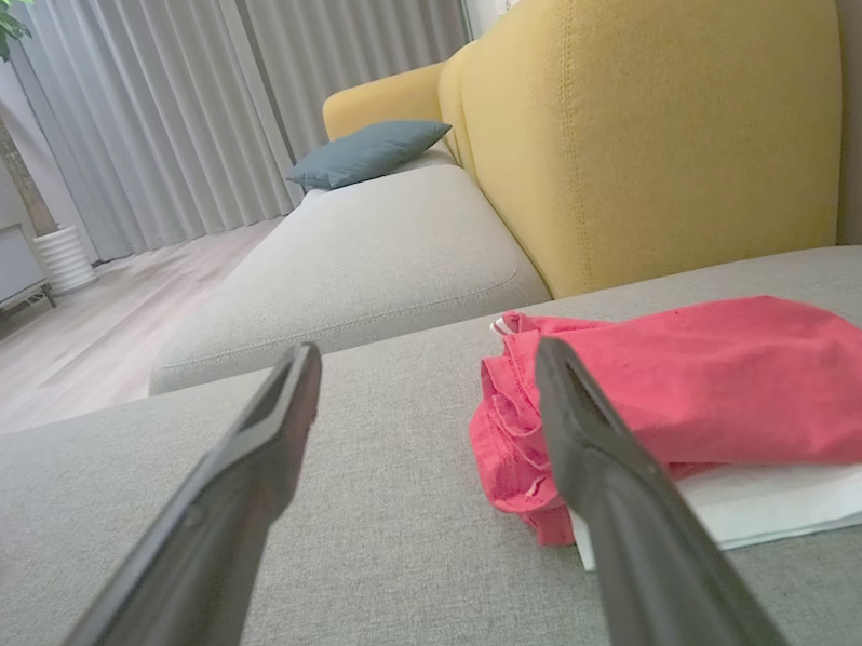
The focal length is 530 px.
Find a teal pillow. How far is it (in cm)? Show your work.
Pixel: (364, 155)
Edges: (297, 182), (441, 123)
Apparent span = sqrt((441 - 297)^2 + (182 - 123)^2) = 156 px
Actual span: about 53.5 cm
Depth = focal length * actual span / apparent span = 530 * 53.5 / 156 = 181.8 cm
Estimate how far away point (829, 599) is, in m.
0.186
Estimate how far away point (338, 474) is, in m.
0.309
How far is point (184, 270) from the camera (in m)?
2.942
